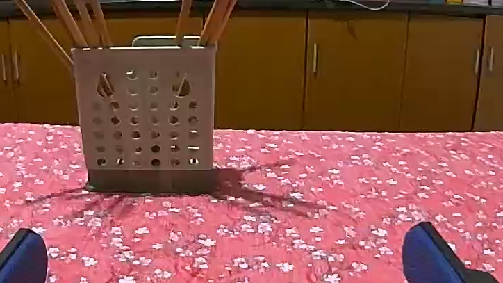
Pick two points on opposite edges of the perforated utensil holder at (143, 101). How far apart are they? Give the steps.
Real span ≈ 12.6 cm
Edge pixels: (80, 119), (213, 119)
Apparent span = 213 − 80 = 133 px
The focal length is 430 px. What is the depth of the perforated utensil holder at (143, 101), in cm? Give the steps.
Distance = focal length × real span / apparent span = 430 × 12.6 / 133 = 40.7 cm
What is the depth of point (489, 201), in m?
0.376
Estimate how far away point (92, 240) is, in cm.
32.2
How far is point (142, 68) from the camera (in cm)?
37.4
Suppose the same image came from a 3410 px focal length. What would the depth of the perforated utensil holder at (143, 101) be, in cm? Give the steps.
Distance = focal length × real span / apparent span = 3410 × 12.6 / 133 = 323.1 cm
